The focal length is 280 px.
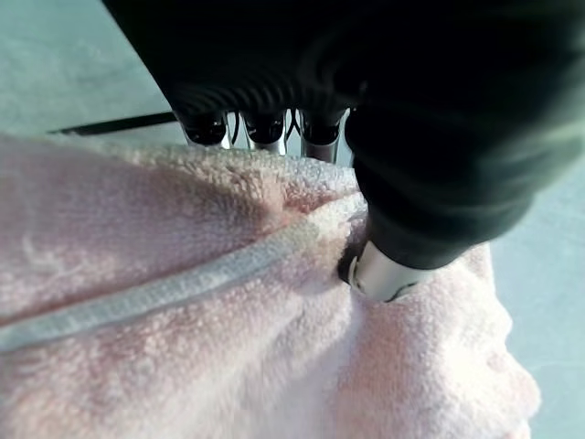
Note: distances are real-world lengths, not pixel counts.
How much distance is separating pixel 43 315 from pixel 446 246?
170mm

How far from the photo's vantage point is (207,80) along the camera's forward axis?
70 millimetres

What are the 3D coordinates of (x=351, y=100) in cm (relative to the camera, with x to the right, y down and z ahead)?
(1.1, -3.0, 6.2)

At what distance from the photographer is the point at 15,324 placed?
5.06 inches

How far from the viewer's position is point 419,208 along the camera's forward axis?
0.207 ft

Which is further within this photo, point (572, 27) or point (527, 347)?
point (527, 347)

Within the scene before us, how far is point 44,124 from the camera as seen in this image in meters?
0.173

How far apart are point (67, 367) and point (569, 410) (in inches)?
19.12

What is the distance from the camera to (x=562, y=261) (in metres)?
0.315

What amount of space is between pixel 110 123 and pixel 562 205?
16.81 inches

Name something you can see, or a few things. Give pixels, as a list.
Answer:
- cloth (184, 347)

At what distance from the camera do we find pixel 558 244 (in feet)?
1.023

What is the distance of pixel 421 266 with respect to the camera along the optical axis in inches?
3.36

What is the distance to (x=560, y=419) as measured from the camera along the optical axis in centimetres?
32.8

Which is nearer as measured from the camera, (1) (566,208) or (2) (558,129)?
(2) (558,129)

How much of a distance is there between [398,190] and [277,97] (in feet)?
0.125

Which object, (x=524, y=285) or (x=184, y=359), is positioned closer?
(x=184, y=359)

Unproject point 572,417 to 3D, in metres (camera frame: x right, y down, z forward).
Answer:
(0.321, 0.212, 0.334)
